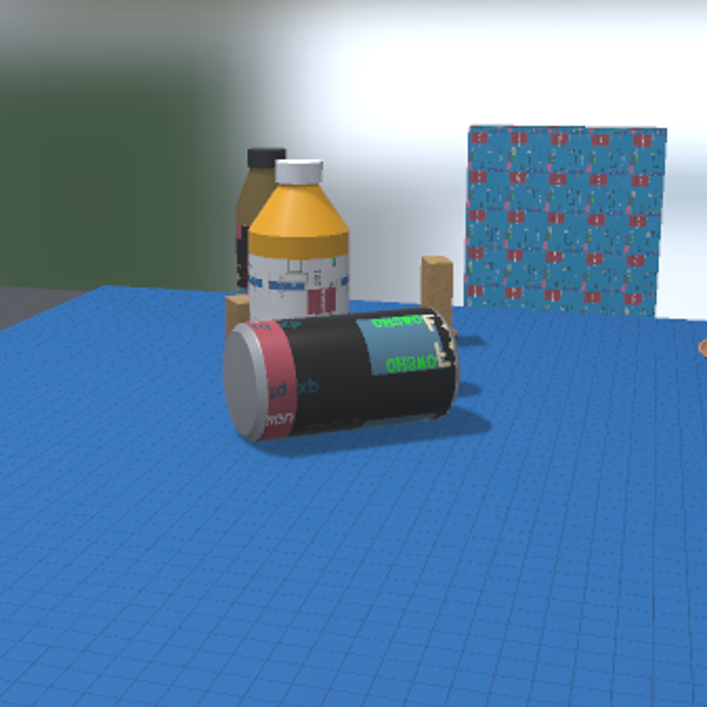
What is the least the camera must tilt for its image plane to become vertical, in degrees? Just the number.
14
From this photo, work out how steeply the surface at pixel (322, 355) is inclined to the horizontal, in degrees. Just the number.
55
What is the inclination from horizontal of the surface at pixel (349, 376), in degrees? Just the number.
78
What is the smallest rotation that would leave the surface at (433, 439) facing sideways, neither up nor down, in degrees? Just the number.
90
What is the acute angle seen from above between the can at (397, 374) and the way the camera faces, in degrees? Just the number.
66
